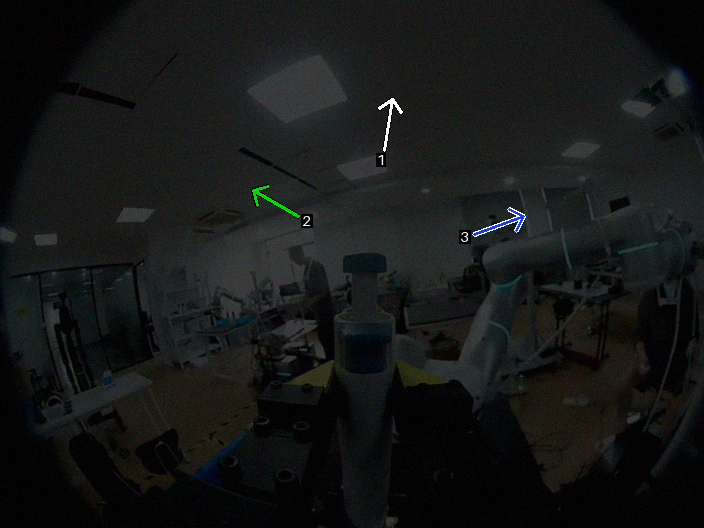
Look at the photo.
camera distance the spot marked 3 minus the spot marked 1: 3.04 metres.
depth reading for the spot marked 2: 2.97 metres.
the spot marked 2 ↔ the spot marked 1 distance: 2.32 metres.
